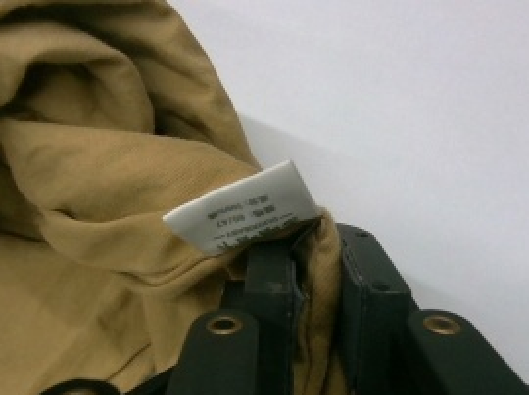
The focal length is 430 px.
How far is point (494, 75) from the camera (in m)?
0.20
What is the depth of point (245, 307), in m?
0.08
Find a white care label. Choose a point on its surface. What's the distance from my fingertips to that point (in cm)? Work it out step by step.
Where the fingertips would meet: at (306, 267), depth ≈ 11.2 cm
White care label: at (243, 218), depth ≈ 8.9 cm
Ahead = object depth - fingertip depth = 8.9 - 11.2 = -2.3 cm
Right of the fingertips ≈ -1.5 cm
Down from the fingertips ≈ -1.2 cm
Total distance = sqrt(ahead^2 + right^2 + down^2) = sqrt((-2.3)^2 + (-1.5)^2 + (-1.2)^2) = 3.0 cm
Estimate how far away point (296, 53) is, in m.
0.21
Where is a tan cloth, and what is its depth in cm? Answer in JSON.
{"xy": [55, 323], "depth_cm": 11.8}
